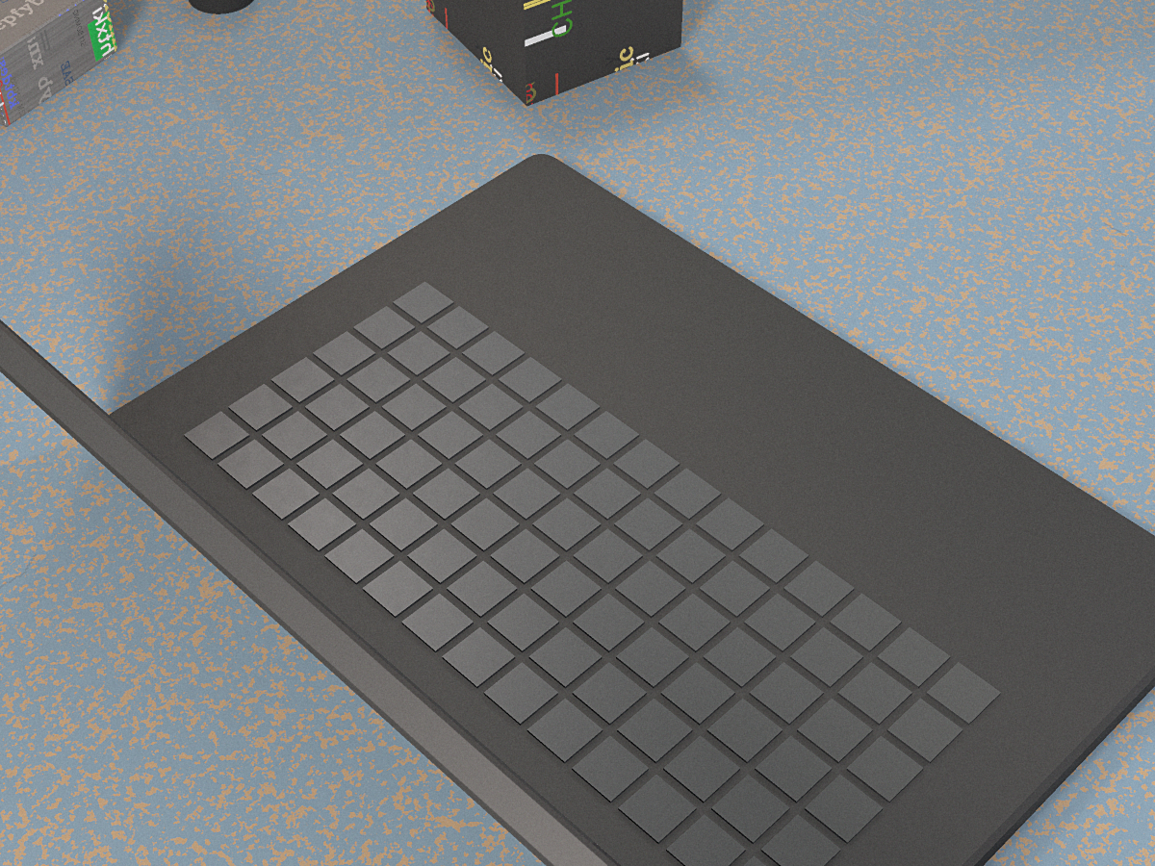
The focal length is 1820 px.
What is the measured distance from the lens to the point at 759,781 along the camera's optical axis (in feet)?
1.745

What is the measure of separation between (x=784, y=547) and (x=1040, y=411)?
0.124 m

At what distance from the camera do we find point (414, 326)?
664 millimetres

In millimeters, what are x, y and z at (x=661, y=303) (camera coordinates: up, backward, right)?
(48, -673, 31)

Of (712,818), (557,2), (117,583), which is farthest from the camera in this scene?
(557,2)

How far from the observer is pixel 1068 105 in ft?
2.541

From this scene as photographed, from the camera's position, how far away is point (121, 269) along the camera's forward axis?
2.313 ft

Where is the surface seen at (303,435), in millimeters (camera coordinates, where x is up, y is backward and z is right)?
(-1, -626, -94)

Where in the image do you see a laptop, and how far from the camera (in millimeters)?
(644,545), 592 millimeters

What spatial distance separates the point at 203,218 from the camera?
72.6 cm

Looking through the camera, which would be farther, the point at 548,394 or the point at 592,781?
the point at 548,394

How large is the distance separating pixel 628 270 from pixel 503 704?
0.202 metres

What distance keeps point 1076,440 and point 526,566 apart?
20.4 centimetres

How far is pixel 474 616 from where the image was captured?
1.883 ft

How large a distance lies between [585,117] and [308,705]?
1.022 ft

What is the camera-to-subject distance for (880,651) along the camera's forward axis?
564 mm

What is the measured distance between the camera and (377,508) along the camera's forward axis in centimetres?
60.4

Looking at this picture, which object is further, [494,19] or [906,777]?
[494,19]
